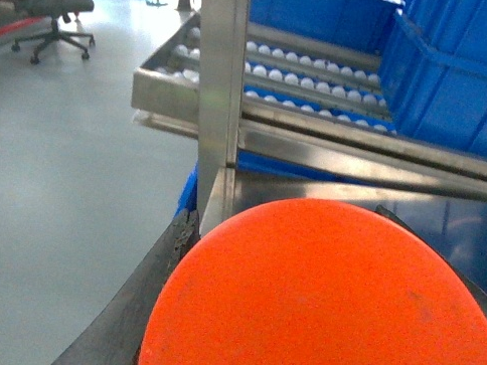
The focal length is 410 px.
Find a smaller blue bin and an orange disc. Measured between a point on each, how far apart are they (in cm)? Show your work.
Smaller blue bin: pixel (481, 109), depth ≈ 69.8 cm
Orange disc: pixel (315, 282), depth ≈ 6.2 cm
Offset in the image plane ≈ 40.2 cm
Depth offset = 69.8 - 6.2 = 63.6 cm
Straight-line distance = √(offset in the image plane² + depth offset²) = √(40.2² + 63.6²) = 75.2 cm
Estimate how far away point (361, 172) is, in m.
0.68
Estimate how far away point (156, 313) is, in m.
0.06
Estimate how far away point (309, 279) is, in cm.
6.3
